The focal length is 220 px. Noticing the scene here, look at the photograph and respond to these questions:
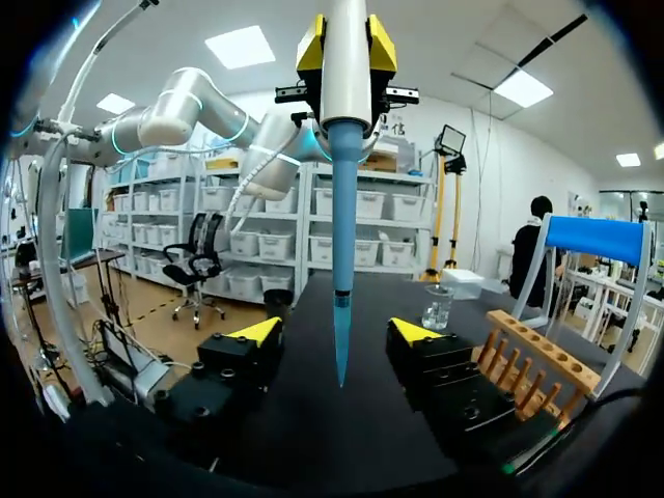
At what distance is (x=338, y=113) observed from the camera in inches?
3.25

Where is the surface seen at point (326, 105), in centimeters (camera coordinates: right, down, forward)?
(-0.5, -6.2, 8.6)

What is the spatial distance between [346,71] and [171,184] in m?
3.192

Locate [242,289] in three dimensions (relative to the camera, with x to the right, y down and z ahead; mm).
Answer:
(-910, 461, 1953)

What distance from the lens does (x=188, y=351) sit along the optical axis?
1.150 metres

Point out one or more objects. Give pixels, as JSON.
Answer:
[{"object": "beaker", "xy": [437, 308]}]

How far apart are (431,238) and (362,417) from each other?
183.3 centimetres

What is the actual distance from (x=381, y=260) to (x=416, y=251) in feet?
1.821

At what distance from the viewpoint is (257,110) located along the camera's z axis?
2.274 metres

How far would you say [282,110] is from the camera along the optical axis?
31.8 centimetres

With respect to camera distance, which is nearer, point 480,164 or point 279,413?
point 279,413

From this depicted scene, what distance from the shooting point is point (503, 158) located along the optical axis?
220.1 cm

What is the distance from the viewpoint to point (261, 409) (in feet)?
0.609

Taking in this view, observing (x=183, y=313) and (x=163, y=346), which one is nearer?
(x=163, y=346)

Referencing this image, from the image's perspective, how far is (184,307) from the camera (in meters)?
1.738

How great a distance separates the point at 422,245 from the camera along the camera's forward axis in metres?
2.233

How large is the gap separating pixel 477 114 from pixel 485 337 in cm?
311.5

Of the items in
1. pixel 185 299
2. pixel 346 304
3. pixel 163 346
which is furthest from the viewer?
pixel 185 299
